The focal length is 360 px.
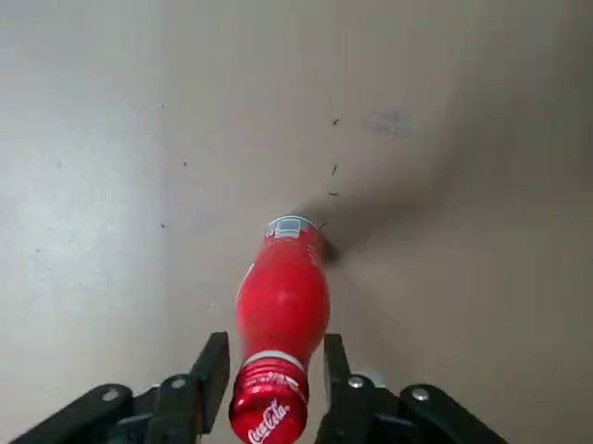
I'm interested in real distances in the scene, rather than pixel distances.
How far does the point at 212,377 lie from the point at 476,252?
0.818ft

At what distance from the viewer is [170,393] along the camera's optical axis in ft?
0.33

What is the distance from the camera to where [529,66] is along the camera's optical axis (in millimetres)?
257

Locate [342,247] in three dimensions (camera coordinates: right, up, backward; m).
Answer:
(0.037, -0.020, -0.298)

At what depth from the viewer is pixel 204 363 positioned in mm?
122

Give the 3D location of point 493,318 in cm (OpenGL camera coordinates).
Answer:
(17.1, -8.3, -31.1)

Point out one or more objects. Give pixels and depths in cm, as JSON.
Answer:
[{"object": "red cola bottle", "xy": [282, 301], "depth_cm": 16.9}]

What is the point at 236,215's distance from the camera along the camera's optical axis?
294 millimetres

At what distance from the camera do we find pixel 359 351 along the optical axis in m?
0.32

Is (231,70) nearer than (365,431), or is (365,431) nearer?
(365,431)

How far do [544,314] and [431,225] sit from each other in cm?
13.2

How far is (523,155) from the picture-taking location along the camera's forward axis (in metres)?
0.27

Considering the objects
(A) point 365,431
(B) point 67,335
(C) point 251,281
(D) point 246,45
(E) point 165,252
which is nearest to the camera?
(A) point 365,431

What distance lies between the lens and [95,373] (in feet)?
1.12

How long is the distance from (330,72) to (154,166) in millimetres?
155

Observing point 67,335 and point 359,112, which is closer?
point 359,112

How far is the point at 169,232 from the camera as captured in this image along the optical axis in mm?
300

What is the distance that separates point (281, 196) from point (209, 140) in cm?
7.1
